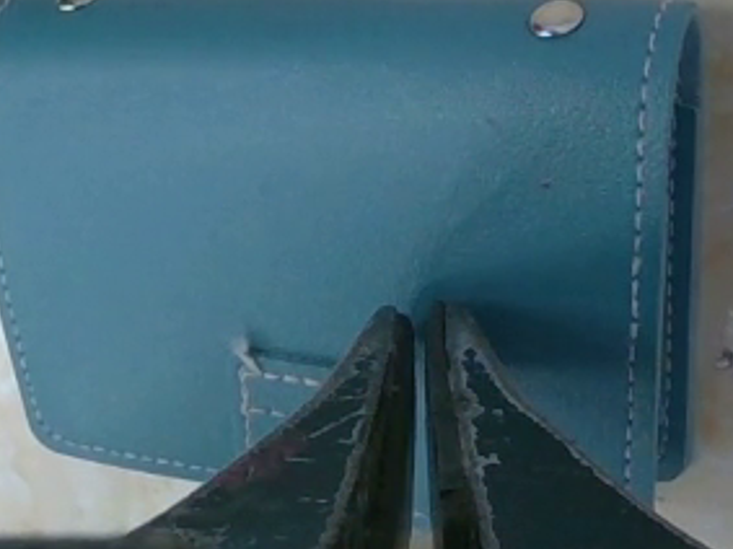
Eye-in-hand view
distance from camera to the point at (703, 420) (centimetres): 16.1
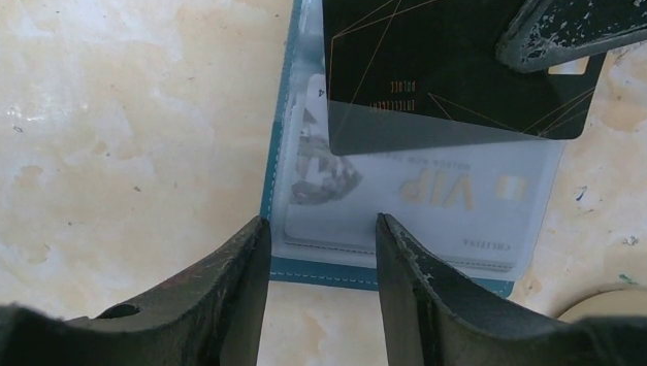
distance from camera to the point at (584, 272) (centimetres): 18.8
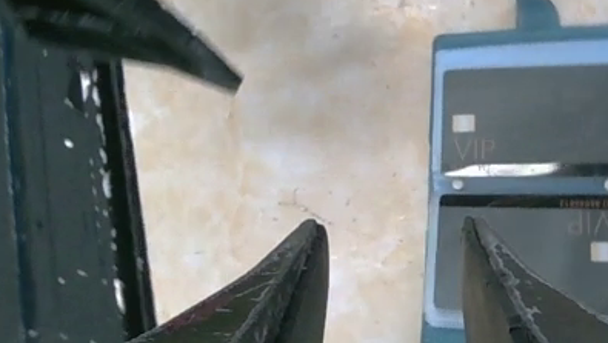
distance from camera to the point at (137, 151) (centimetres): 40.4
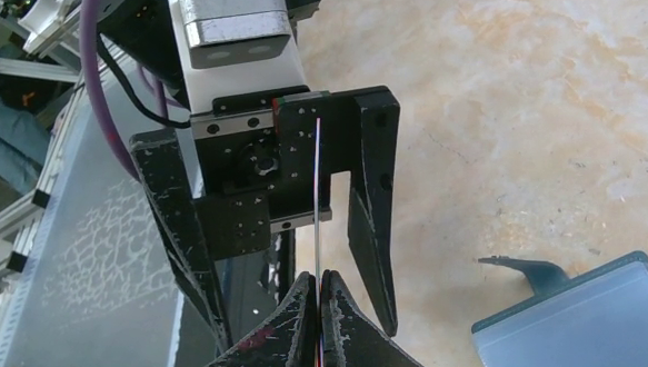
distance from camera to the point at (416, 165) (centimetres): 38.5
